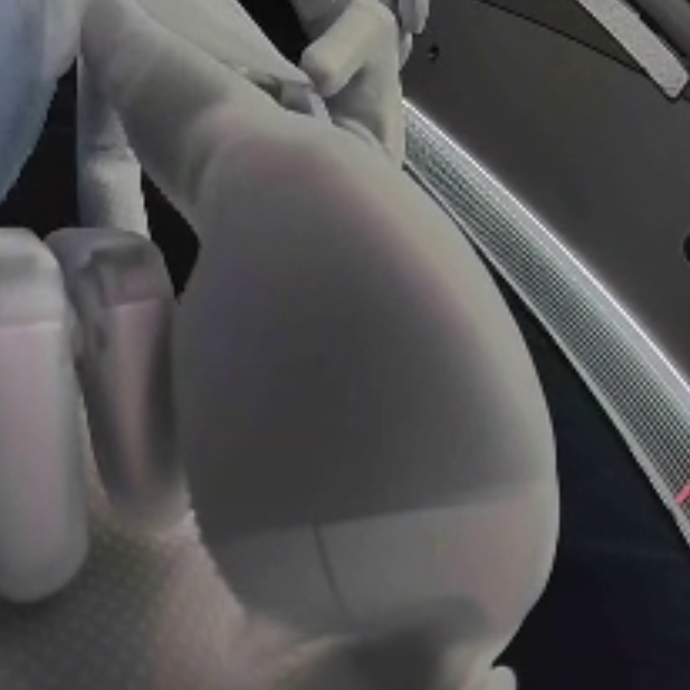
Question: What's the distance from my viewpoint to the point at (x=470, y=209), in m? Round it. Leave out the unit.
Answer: 1.8

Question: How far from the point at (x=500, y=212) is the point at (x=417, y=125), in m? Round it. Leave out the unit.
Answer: 0.6

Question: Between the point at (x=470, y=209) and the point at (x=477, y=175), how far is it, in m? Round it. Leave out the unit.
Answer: 0.1

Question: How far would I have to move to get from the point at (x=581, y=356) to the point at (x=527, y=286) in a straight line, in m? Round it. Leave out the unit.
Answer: 0.3

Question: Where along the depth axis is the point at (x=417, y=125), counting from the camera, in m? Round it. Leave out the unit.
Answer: 2.0

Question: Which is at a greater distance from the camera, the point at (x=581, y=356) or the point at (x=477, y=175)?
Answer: point at (x=477, y=175)

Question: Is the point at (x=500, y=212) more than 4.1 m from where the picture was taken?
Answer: no

